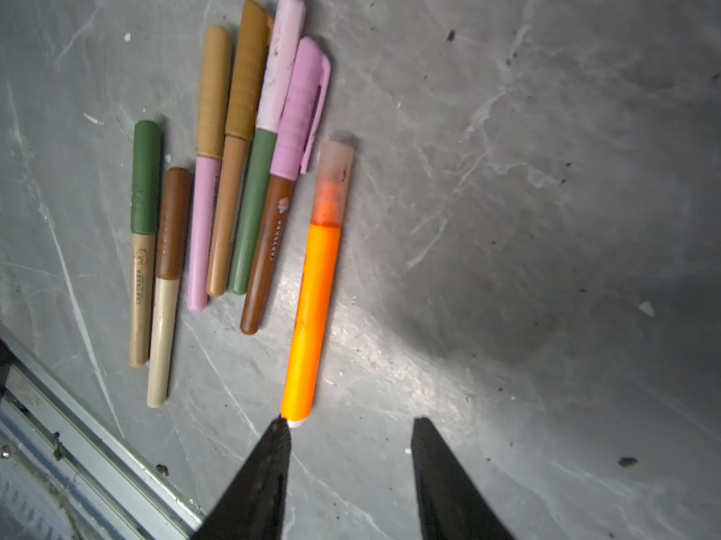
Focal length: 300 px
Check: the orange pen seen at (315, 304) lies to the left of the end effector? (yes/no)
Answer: yes
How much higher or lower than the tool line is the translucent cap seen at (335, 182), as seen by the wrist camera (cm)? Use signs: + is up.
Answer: +5.5
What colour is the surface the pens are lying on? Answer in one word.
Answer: Grey
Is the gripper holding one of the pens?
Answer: No, it isn't.
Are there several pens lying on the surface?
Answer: Yes, there are.
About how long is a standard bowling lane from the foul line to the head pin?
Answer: It is 60 feet long, or about 18.3 metres.
